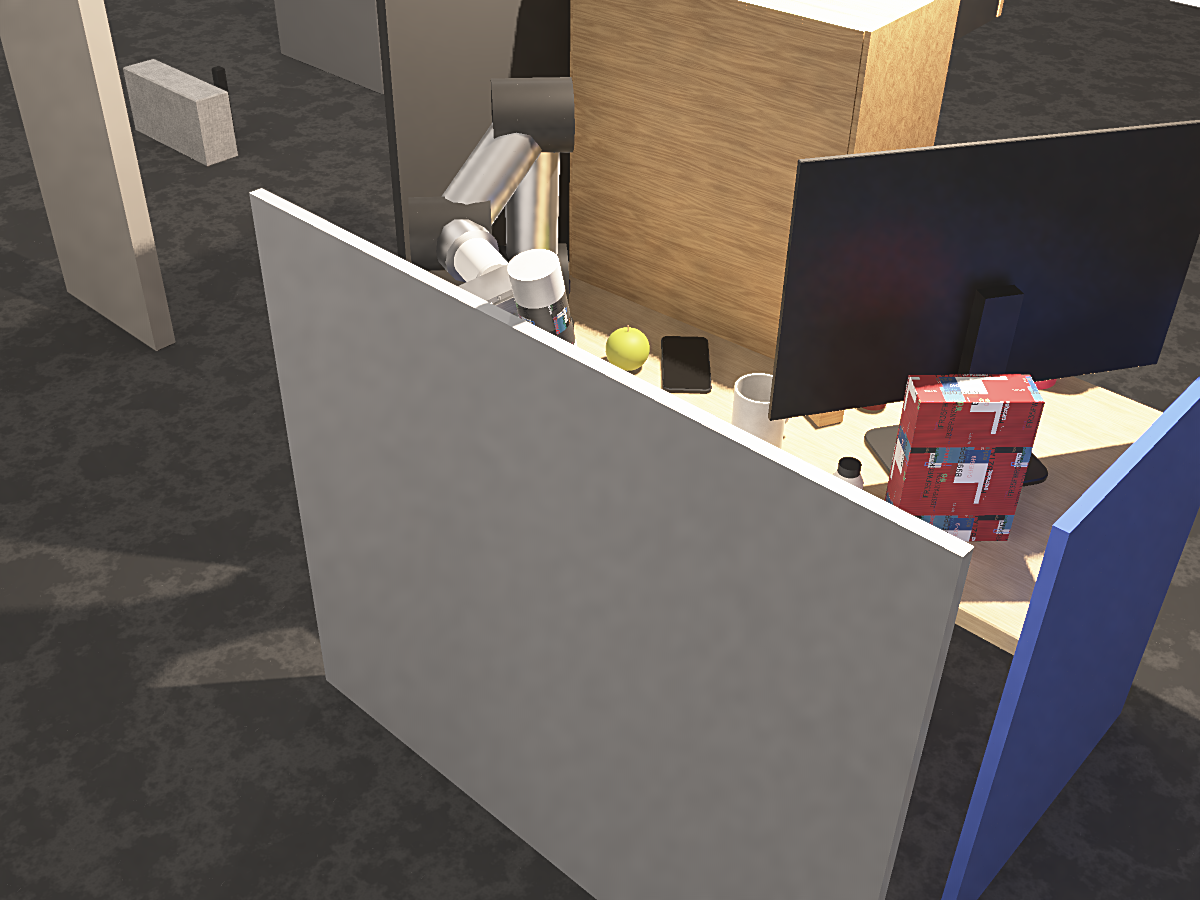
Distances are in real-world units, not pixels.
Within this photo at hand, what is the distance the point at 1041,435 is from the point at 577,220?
82.8 centimetres

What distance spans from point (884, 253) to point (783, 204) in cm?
33.4

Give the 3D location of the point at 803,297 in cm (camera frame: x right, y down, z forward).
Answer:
(25.2, -18.9, 157.3)

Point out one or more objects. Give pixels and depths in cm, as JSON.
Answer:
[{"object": "phone", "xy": [685, 365], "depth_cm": 198.2}, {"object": "box", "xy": [964, 451], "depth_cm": 157.7}]

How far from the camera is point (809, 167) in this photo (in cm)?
146.7

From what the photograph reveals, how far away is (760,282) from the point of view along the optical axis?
1.96 m

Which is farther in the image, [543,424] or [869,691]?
[543,424]

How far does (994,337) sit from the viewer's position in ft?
5.44

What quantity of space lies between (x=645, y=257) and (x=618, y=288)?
94 mm

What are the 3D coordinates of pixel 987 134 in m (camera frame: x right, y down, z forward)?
(1.317, -1.072, 4.322)

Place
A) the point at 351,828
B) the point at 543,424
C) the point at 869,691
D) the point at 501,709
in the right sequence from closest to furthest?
the point at 869,691
the point at 543,424
the point at 501,709
the point at 351,828

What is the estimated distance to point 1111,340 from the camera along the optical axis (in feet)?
5.76

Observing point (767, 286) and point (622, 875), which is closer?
point (622, 875)

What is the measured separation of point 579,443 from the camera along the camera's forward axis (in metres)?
1.45

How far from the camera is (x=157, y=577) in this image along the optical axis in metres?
2.47

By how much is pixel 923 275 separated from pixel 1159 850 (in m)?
1.05

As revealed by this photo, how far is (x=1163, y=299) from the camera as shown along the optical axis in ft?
5.70

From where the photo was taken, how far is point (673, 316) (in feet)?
6.93
